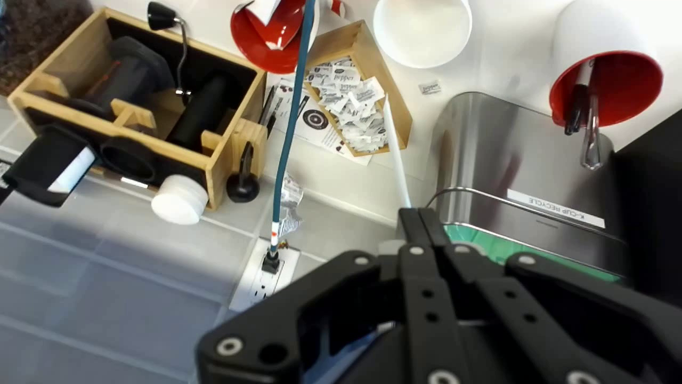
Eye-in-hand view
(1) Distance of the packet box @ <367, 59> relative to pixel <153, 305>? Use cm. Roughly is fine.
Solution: 43 cm.
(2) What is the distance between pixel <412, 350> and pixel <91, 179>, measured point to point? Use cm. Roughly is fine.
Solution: 65 cm.
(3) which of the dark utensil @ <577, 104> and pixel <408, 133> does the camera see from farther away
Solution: Pixel <408, 133>.
